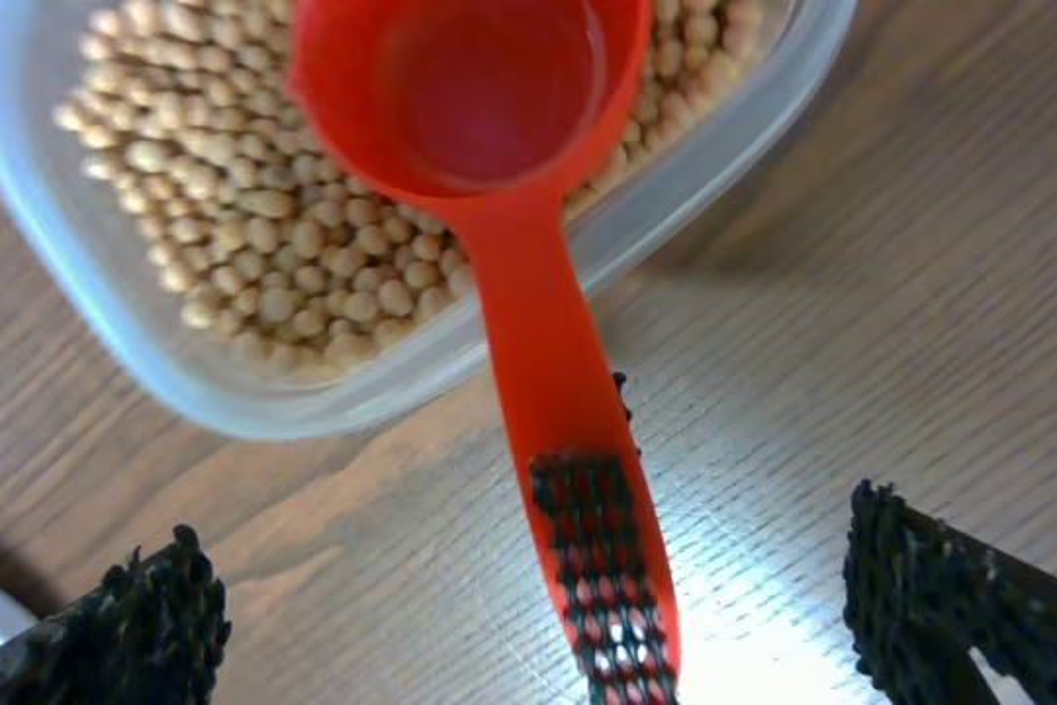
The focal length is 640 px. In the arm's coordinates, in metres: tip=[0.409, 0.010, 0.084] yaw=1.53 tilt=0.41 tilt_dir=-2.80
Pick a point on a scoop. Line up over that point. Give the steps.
Scoop: pixel (466, 94)
Going straight down, the gripper lands at: (521, 553)
Offset right in the picture ≈ -0.016 m
Offset up in the picture ≈ 0.085 m
Picture right, in the arm's axes = (cos(yaw), sin(yaw)) = (cos(1.53), sin(1.53)) = (0.041, 0.999)
Picture up, in the arm's axes = (-sin(yaw), cos(yaw)) = (-0.999, 0.041)
Move = offset right · picture right + offset up · picture up = -0.016 · (0.041, 0.999) + 0.085 · (-0.999, 0.041) = (-0.086, -0.012) m
New position = tip + move = (0.409, 0.010) + (-0.086, -0.012) = (0.323, -0.002) m
Length of the move = √((-0.086)² + (-0.012)²) = 0.087 m
Lined up to begin with (within 0.02 m)? 0.087 ≥ 0.02, so no
